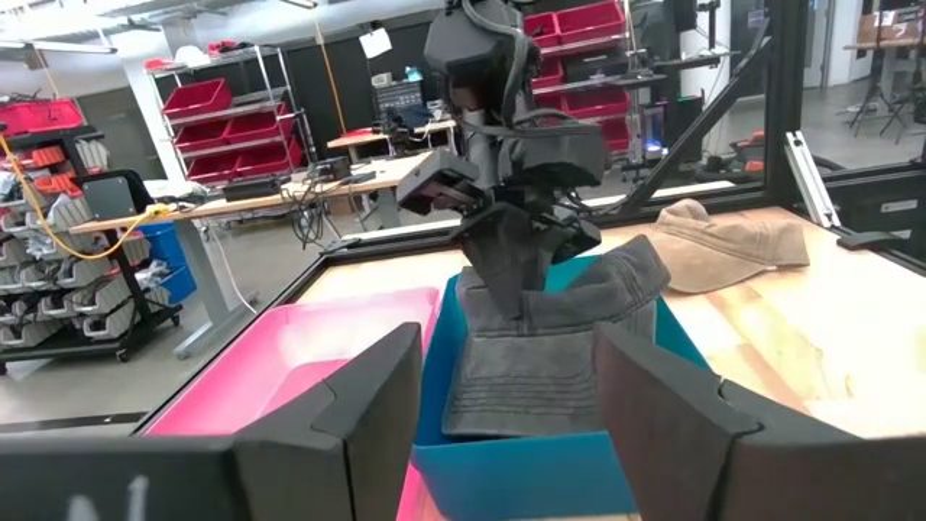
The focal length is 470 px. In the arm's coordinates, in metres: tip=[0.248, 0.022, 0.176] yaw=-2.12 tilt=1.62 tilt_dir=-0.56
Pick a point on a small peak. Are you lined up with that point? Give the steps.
Small peak: pixel (543, 311)
Going straight down, the gripper lands: below the image
Offset right in the image ~ 0.030 m
Offset up in the image ~ 0.206 m
Image right, in the arm's axes = (cos(yaw), sin(yaw)) = (cos(-2.12), sin(-2.12)) = (-0.522, -0.853)
Image up, in the arm's axes = (-sin(yaw), cos(yaw)) = (0.853, -0.522)
Move = offset right * image right + offset up * image up = 0.030 * (-0.522, -0.853) + 0.206 * (0.853, -0.522) = (0.160, -0.133) m
Goal = tip + move = (0.248, 0.022) + (0.160, -0.133) = (0.408, -0.111) m
Distance to move = sqrt(0.160**2 + (-0.133)**2) = 0.208 m
Lined up (within 0.02 m)? 0.208 >= 0.02, so no
